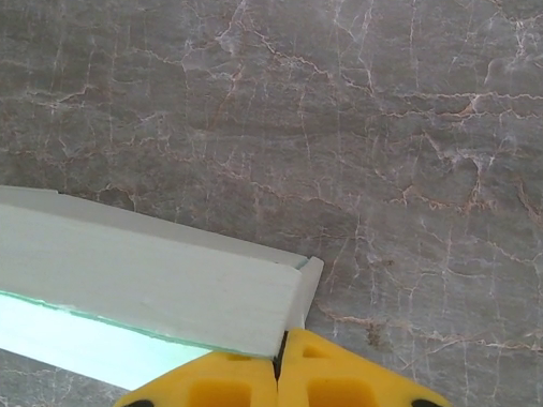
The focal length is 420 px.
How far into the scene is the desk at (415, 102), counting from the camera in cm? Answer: 21.3 cm
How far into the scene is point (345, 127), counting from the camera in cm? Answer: 21.7 cm
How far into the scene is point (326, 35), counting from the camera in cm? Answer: 22.2 cm
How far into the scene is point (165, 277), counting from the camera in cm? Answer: 10.4 cm
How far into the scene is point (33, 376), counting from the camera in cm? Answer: 23.3 cm
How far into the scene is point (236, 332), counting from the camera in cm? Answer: 8.7 cm
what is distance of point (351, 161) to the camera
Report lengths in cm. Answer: 21.6 cm
